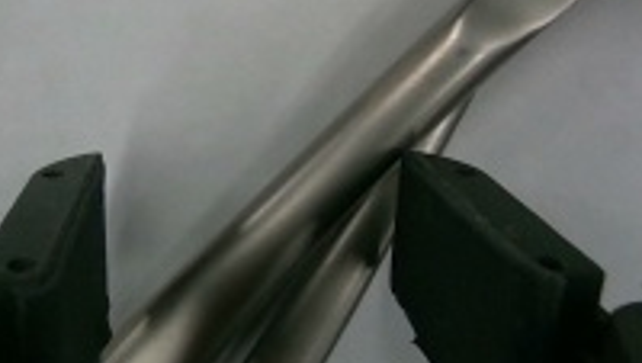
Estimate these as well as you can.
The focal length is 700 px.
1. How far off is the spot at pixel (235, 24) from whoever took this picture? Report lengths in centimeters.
around 11.3 centimeters
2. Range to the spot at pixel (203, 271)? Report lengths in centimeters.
around 9.9 centimeters
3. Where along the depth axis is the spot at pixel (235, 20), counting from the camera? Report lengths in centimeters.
around 11.3 centimeters
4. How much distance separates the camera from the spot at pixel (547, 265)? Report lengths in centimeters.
around 7.4 centimeters
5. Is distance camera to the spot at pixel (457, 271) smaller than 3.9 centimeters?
nope
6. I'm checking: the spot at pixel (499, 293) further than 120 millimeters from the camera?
nope
